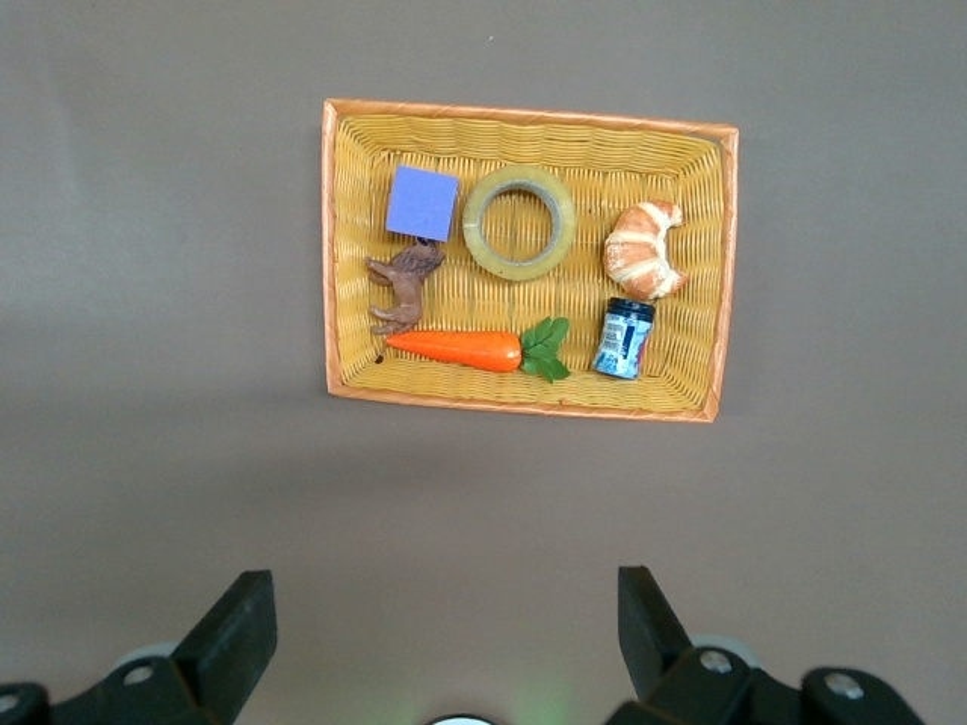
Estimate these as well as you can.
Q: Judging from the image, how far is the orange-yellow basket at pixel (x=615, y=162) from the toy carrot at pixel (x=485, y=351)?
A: 23.4 centimeters
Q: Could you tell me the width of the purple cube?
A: 6.0 centimeters
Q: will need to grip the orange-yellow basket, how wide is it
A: 40.0 centimeters
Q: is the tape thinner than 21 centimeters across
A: yes
